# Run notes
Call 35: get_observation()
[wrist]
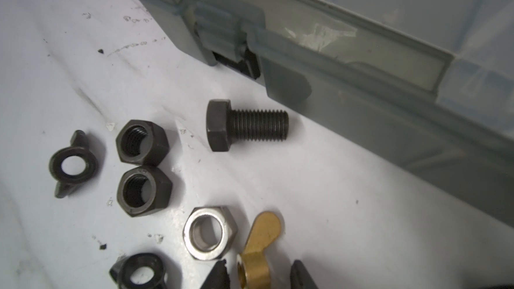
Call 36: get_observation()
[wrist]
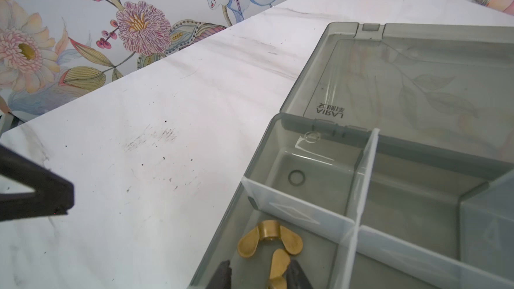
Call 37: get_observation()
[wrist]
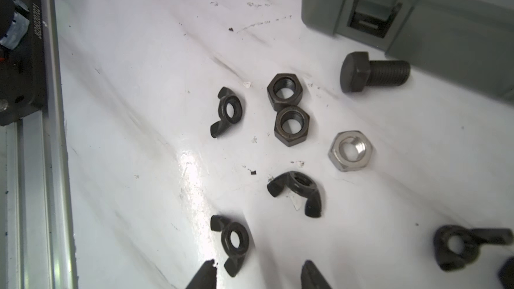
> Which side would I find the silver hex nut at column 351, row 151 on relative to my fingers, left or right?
right
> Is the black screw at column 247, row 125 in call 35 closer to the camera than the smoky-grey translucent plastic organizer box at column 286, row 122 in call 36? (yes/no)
yes
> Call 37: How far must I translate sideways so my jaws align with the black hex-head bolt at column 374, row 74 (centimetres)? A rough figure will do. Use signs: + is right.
8
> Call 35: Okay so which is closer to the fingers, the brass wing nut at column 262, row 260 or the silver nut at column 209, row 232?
brass wing nut
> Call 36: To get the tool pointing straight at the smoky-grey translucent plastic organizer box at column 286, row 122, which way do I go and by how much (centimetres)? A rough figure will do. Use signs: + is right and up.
(3, 4)
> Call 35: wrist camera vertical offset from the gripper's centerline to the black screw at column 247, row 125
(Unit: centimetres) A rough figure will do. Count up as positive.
6
